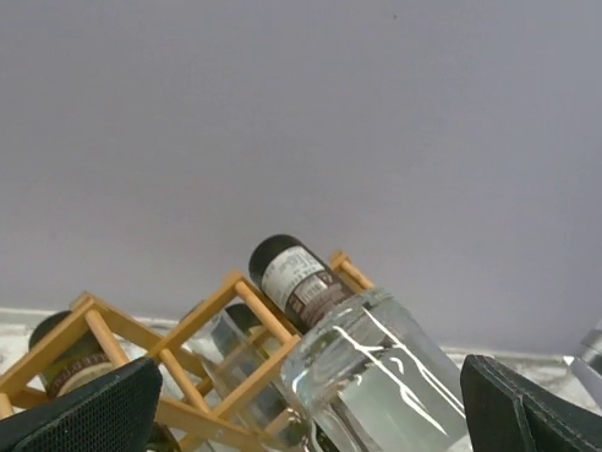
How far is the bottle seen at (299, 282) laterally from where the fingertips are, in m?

left 0.028 m

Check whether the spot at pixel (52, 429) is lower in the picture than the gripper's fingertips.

yes

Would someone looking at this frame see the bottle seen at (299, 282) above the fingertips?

yes

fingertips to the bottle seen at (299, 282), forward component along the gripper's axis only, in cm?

approximately 29.3 cm

